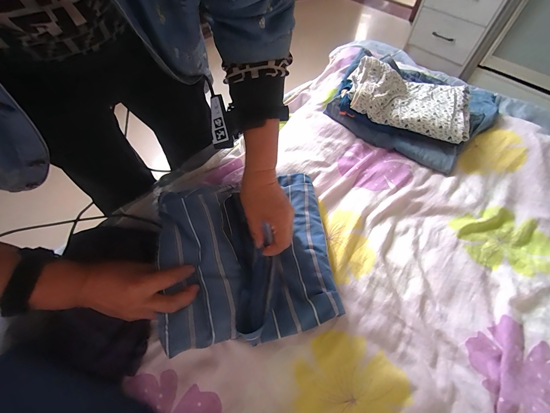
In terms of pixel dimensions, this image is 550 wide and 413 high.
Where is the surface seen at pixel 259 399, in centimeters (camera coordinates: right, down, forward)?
(-2.1, 25.9, 33.4)

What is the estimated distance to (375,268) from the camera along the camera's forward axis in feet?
1.356

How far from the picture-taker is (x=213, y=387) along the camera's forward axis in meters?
0.338

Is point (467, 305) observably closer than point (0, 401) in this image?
No

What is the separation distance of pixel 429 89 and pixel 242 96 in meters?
0.508

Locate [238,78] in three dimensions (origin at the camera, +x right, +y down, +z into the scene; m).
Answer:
(-0.045, -0.161, 0.314)

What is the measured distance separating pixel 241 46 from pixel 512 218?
563mm

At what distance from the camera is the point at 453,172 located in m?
0.541

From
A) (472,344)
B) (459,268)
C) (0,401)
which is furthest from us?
(459,268)

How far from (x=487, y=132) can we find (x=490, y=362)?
1.609 feet

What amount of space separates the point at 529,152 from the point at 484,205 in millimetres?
167

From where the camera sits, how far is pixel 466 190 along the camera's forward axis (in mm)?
509

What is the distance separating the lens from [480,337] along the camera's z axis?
364 millimetres

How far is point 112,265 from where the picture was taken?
333mm

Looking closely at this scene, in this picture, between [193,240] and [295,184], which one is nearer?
[193,240]

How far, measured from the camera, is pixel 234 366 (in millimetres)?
351

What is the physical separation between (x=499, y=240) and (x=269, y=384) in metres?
0.467

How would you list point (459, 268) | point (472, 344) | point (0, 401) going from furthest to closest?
1. point (459, 268)
2. point (472, 344)
3. point (0, 401)

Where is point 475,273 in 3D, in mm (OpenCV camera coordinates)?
(335, 113, 416)

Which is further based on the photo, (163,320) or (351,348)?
(351,348)

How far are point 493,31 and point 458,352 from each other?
72.34 inches

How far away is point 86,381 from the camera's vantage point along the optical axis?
31.6cm

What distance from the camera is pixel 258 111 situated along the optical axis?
31.8 cm
